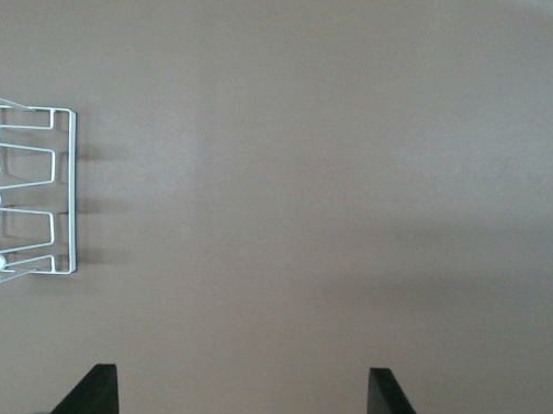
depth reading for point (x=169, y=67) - 58cm
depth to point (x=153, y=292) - 59cm
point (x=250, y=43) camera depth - 58cm
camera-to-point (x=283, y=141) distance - 59cm
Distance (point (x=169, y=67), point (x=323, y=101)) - 21cm
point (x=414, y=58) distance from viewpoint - 58cm
